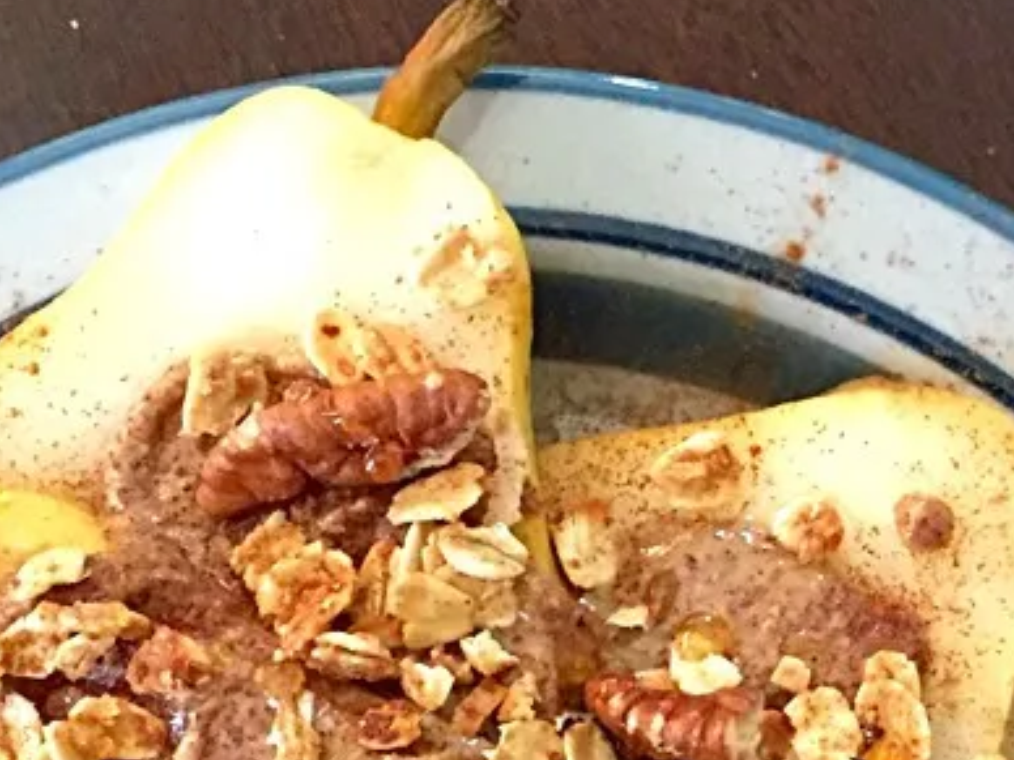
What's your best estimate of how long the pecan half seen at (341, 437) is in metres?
0.033
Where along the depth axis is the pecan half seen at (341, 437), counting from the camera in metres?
0.366
